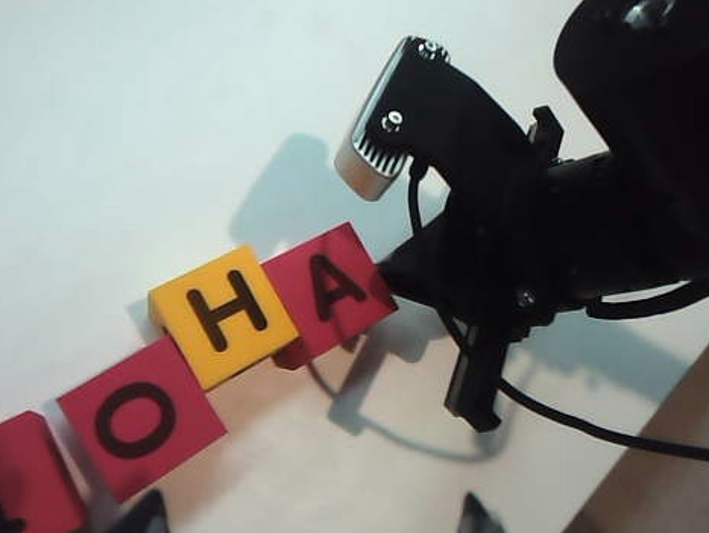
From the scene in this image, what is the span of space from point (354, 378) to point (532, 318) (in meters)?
0.124

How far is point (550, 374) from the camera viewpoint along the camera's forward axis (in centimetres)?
40.7

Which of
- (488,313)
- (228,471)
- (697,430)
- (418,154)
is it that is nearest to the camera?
(418,154)

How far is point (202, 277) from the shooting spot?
317 millimetres

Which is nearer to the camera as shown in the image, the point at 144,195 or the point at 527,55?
the point at 144,195

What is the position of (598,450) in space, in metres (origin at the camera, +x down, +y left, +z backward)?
(0.107, -0.142, -0.402)

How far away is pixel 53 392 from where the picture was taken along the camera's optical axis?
334 mm

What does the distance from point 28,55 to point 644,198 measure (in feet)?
1.044

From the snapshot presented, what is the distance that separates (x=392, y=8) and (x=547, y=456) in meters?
0.293

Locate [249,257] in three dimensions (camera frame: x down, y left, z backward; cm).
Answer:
(-0.4, 4.9, -32.6)

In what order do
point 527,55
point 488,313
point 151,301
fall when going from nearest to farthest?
point 488,313, point 151,301, point 527,55

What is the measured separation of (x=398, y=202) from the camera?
410mm

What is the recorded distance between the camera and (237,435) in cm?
35.1

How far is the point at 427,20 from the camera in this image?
1.474ft

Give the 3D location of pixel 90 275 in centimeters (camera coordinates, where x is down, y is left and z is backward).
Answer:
(0.4, 13.2, -35.1)

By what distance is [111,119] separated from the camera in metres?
0.374

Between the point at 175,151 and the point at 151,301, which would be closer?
the point at 151,301

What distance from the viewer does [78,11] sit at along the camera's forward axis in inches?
15.16

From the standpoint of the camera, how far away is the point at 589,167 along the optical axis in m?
0.261

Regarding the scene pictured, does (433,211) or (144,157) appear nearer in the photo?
(144,157)

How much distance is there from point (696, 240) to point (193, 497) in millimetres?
251

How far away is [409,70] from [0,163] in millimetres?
221

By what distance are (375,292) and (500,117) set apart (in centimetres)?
10.7
